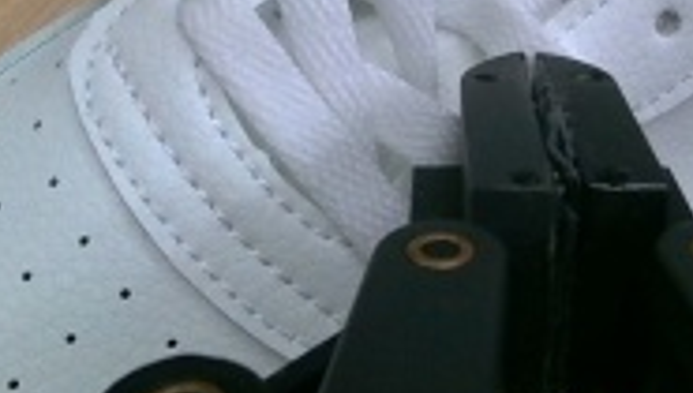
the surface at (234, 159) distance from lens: 11.7 centimeters
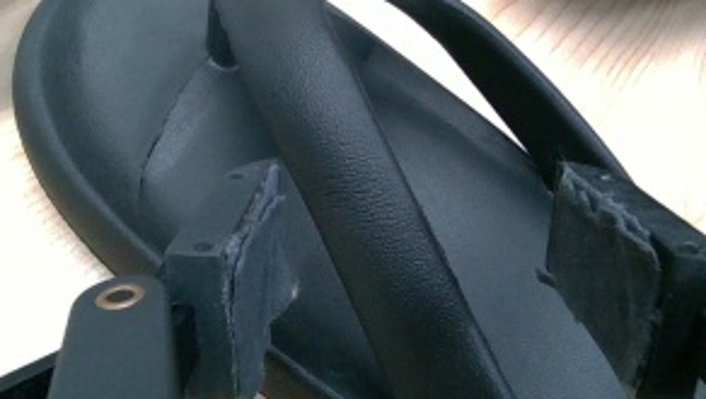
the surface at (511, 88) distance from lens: 15.7 centimeters
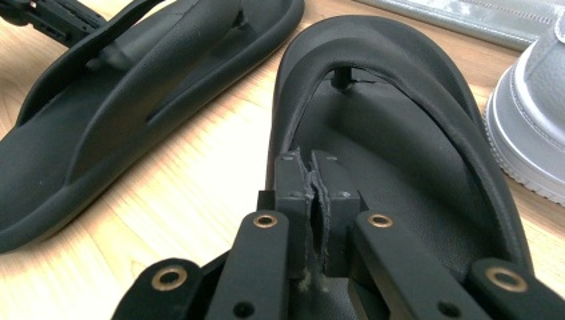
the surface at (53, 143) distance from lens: 19.4 centimeters
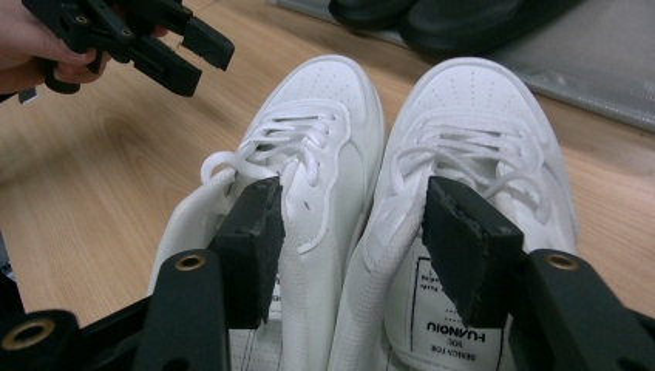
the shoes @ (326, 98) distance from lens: 21.0 centimeters
